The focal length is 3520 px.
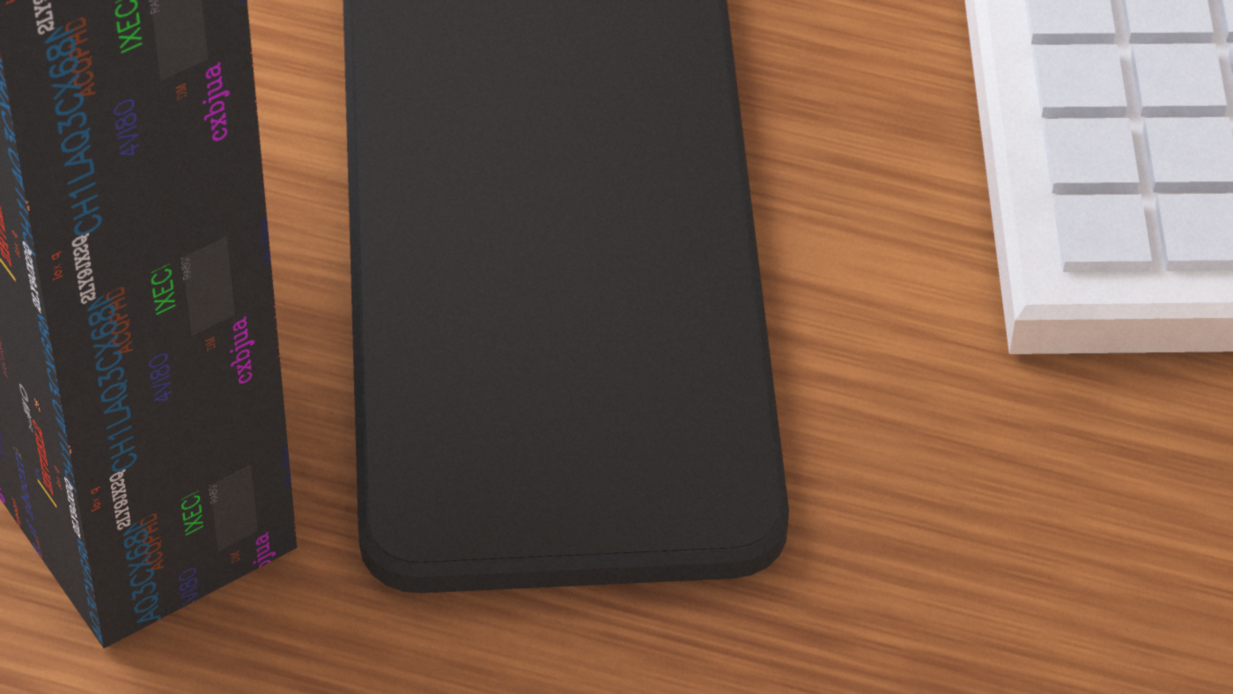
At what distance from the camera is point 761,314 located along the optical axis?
64.5 centimetres

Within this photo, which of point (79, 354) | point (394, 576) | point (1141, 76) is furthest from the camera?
point (1141, 76)

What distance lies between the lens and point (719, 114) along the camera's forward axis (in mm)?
675

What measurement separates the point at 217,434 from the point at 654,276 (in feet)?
0.340

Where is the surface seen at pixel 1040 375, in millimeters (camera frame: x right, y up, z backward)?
(78, -5, -647)

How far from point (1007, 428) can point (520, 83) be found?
0.387 feet

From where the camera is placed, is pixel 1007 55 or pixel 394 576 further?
pixel 1007 55

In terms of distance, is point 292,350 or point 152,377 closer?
point 152,377

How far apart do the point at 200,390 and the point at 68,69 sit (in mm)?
86

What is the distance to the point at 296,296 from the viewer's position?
25.81 inches

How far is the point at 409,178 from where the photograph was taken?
66.3cm

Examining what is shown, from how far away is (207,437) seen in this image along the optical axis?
580 millimetres

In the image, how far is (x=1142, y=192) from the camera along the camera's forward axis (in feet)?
2.155

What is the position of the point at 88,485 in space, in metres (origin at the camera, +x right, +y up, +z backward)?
(-0.086, -0.022, -0.570)

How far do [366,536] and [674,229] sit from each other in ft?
0.291

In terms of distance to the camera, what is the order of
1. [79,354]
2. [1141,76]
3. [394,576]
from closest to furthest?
[79,354] < [394,576] < [1141,76]

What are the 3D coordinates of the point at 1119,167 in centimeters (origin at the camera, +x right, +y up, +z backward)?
(9.4, 3.3, -65.7)

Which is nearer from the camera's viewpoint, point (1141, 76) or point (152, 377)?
point (152, 377)

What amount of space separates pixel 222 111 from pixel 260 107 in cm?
16.1

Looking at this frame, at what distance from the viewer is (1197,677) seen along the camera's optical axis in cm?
60.7

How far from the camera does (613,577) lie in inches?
24.14

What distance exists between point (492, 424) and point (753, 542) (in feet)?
0.172

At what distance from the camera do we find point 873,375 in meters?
0.647
